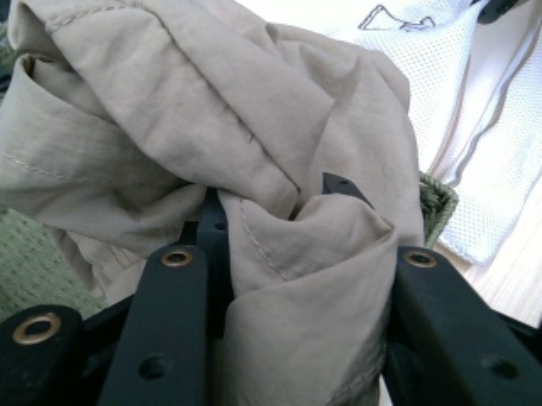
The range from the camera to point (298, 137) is 3.7 inches.
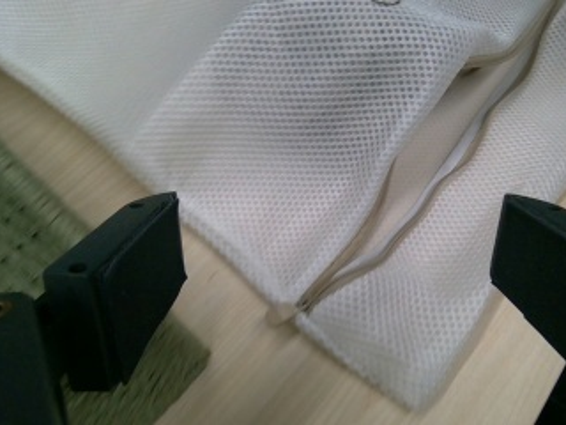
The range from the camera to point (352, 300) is 8.1 inches.
